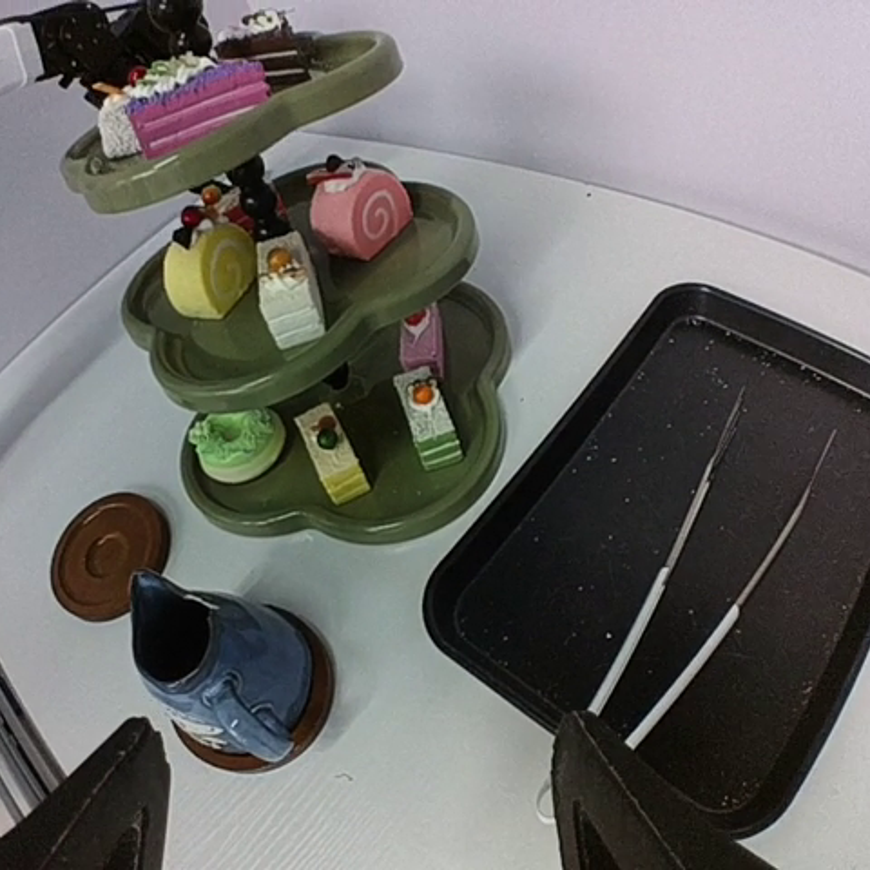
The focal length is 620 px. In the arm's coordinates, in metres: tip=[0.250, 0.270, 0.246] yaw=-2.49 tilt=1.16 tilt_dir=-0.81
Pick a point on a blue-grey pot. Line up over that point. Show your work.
Blue-grey pot: at (223, 673)
Spot straight below the gripper: (488, 825)
Error right in the picture ≈ -0.115 m
Error up in the picture ≈ 0.075 m
Picture right, in the arm's axes = (cos(yaw), sin(yaw)) = (cos(-2.49), sin(-2.49)) = (-0.795, -0.606)
Picture up, in the arm's axes = (-sin(yaw), cos(yaw)) = (0.606, -0.795)
Move = error right * picture right + error up * picture up = -0.115 * (-0.795, -0.606) + 0.075 * (0.606, -0.795) = (0.137, 0.010) m
Target = tip + move = (0.250, 0.270) + (0.137, 0.010) = (0.387, 0.280) m
Distance to move = sqrt(0.137^2 + 0.010^2) = 0.137 m
Lined up before moving (within 0.02 m)? 0.137 >= 0.02, so no
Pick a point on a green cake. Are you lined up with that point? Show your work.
Green cake: at (236, 437)
Spot straight below the gripper: (488, 825)
Error right in the picture ≈ -0.151 m
Error up in the picture ≈ 0.271 m
Picture right, in the arm's axes = (cos(yaw), sin(yaw)) = (cos(-2.49), sin(-2.49)) = (-0.795, -0.606)
Picture up, in the arm's axes = (-sin(yaw), cos(yaw)) = (0.606, -0.795)
Move = error right * picture right + error up * picture up = -0.151 * (-0.795, -0.606) + 0.271 * (0.606, -0.795) = (0.284, -0.124) m
Target = tip + move = (0.250, 0.270) + (0.284, -0.124) = (0.534, 0.146) m
Distance to move = sqrt(0.284^2 + (-0.124)^2) = 0.310 m
Lined up (within 0.02 m)? 0.310 >= 0.02, so no
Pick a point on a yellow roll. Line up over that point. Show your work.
Yellow roll: at (211, 270)
Spot straight below the gripper: (488, 825)
Error right in the picture ≈ -0.111 m
Error up in the picture ≈ 0.286 m
Picture right, in the arm's axes = (cos(yaw), sin(yaw)) = (cos(-2.49), sin(-2.49)) = (-0.795, -0.606)
Picture up, in the arm's axes = (-sin(yaw), cos(yaw)) = (0.606, -0.795)
Move = error right * picture right + error up * picture up = -0.111 * (-0.795, -0.606) + 0.286 * (0.606, -0.795) = (0.262, -0.160) m
Target = tip + move = (0.250, 0.270) + (0.262, -0.160) = (0.512, 0.110) m
Distance to move = sqrt(0.262^2 + (-0.160)^2) = 0.307 m
Lined up before moving (within 0.02 m)? 0.307 >= 0.02, so no
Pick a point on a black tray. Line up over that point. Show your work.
Black tray: at (812, 546)
Spot straight below the gripper: (488, 825)
Error right in the picture ≈ 0.223 m
Error up in the picture ≈ 0.122 m
Picture right, in the arm's axes = (cos(yaw), sin(yaw)) = (cos(-2.49), sin(-2.49)) = (-0.795, -0.606)
Picture up, in the arm's axes = (-sin(yaw), cos(yaw)) = (0.606, -0.795)
Move = error right * picture right + error up * picture up = 0.223 * (-0.795, -0.606) + 0.122 * (0.606, -0.795) = (-0.103, -0.232) m
Target = tip + move = (0.250, 0.270) + (-0.103, -0.232) = (0.147, 0.038) m
Distance to move = sqrt((-0.103)^2 + (-0.232)^2) = 0.254 m
Lined up before moving (within 0.02 m)? 0.254 >= 0.02, so no
